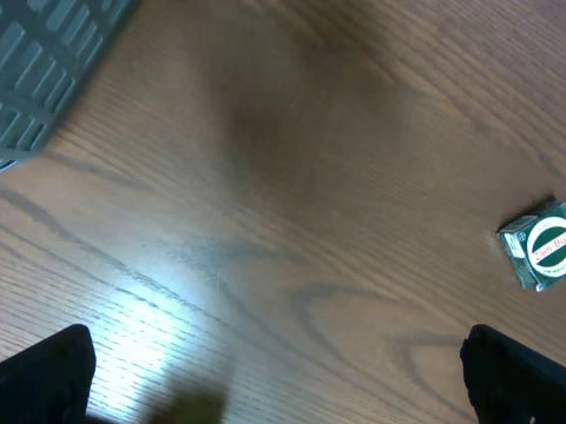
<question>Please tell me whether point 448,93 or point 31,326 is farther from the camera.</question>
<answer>point 448,93</answer>
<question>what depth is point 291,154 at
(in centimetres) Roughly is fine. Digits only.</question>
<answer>34</answer>
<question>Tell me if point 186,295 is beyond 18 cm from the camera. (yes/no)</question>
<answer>Yes.</answer>
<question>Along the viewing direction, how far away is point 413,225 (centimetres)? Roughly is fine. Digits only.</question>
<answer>36</answer>
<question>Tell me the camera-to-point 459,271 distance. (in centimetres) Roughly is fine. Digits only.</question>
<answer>37</answer>
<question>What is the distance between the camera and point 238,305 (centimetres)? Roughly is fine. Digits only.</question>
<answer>33</answer>
